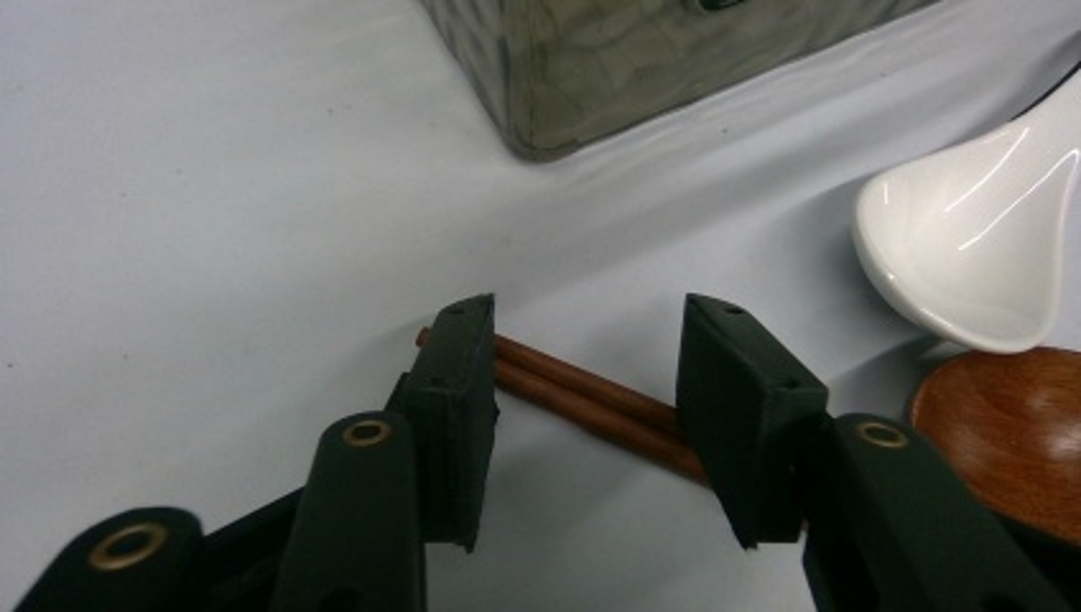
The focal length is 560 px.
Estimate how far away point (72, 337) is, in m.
0.119
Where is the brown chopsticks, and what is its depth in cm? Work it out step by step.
Pixel: (580, 393)
Endpoints: (592, 431), (614, 383)
Apparent span = sqrt((614 - 592)^2 + (431 - 383)^2) = 53 px
True span ≈ 1.1 cm
Depth = focal length * true span / apparent span = 560 * 1.1 / 53 = 11.6 cm
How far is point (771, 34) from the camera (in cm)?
13.1
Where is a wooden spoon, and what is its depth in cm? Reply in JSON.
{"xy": [1005, 432], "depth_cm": 10.2}
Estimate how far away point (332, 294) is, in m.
0.123
